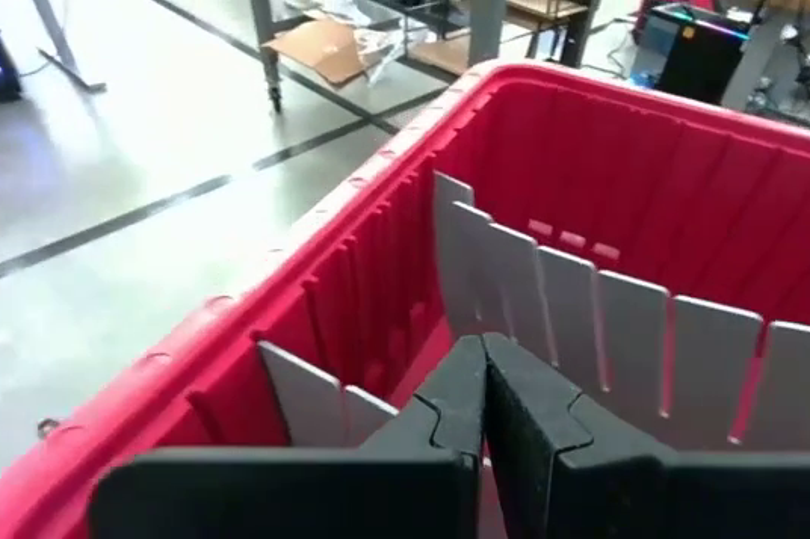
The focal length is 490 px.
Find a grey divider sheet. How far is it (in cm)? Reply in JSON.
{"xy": [633, 298], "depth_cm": 22.0}
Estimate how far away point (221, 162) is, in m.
1.954
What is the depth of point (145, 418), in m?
0.131
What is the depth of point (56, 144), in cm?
197.1
